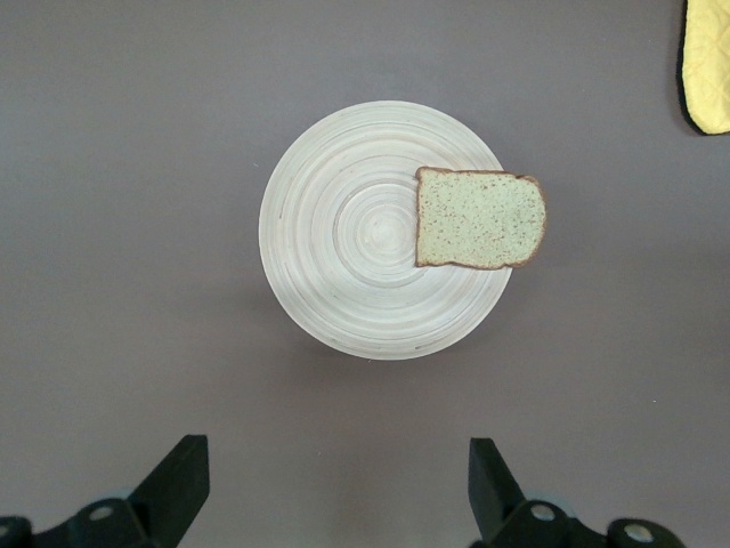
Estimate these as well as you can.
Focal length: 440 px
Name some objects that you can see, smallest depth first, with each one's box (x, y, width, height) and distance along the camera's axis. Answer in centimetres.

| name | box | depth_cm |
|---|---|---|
| bread slice | [416, 167, 130, 102] | 49.1 |
| white round plate | [259, 102, 252, 258] | 53.1 |

